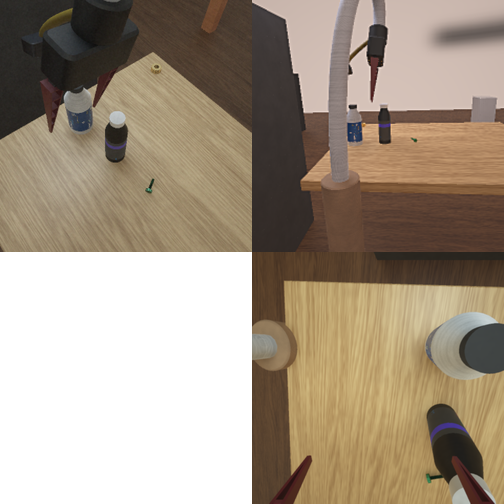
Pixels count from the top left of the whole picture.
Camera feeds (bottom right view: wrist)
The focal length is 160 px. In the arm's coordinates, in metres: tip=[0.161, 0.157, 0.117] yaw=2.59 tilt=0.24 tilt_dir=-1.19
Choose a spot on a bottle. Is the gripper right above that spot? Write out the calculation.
Bottle: pixel (454, 444)
Spot straight below the gripper: (400, 389)
Offset right in the picture ≈ 0.062 m
Offset up in the picture ≈ -0.022 m
Picture right, in the arm's axes = (cos(yaw), sin(yaw)) = (cos(2.59), sin(2.59)) = (-0.852, 0.524)
Picture up, in the arm's axes = (-sin(yaw), cos(yaw)) = (-0.524, -0.852)
Move = offset right · picture right + offset up · picture up = 0.062 · (-0.852, 0.524) + (-0.022) · (-0.524, -0.852) = (-0.041, 0.051) m
New position = tip + move = (0.161, 0.157) + (-0.041, 0.051) = (0.120, 0.208) m
Distance to move = √((-0.041)² + 0.051²) = 0.065 m
Lined up (within 0.02 m)? 0.065 ≥ 0.02, so no
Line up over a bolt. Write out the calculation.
Bolt: pixel (433, 477)
Spot straight below the gripper: (400, 389)
Offset right in the picture ≈ 0.061 m
Offset up in the picture ≈ -0.155 m
Picture right, in the arm's axes = (cos(yaw), sin(yaw)) = (cos(2.59), sin(2.59)) = (-0.852, 0.524)
Picture up, in the arm's axes = (-sin(yaw), cos(yaw)) = (-0.524, -0.852)
Move = offset right · picture right + offset up · picture up = 0.061 · (-0.852, 0.524) + (-0.155) · (-0.524, -0.852) = (0.029, 0.164) m
New position = tip + move = (0.161, 0.157) + (0.029, 0.164) = (0.190, 0.321) m
Distance to move = √(0.029² + 0.164²) = 0.167 m
Lined up before the move (within 0.02 m)? 0.167 ≥ 0.02, so no
